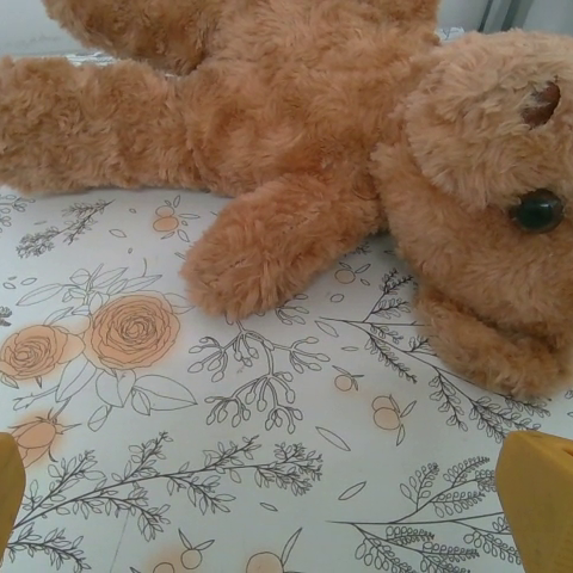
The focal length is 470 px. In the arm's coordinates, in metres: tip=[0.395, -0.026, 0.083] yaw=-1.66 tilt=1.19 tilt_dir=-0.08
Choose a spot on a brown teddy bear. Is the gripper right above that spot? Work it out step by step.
Brown teddy bear: at (328, 114)
Where the gripper would land: (264, 545)
Offset right in the picture ≈ 0.029 m
Offset up in the picture ≈ 0.139 m
Picture right, in the arm's axes = (cos(yaw), sin(yaw)) = (cos(-1.66), sin(-1.66)) = (-0.089, -0.996)
Picture up, in the arm's axes = (-sin(yaw), cos(yaw)) = (0.996, -0.089)
Move = offset right × picture right + offset up × picture up = 0.029 × (-0.089, -0.996) + 0.139 × (0.996, -0.089) = (0.136, -0.041) m
Goal = tip + move = (0.395, -0.026) + (0.136, -0.041) = (0.531, -0.067) m
Distance to move = √(0.136² + (-0.041)²) = 0.142 m
Lined up (within 0.02 m)? 0.142 ≥ 0.02, so no
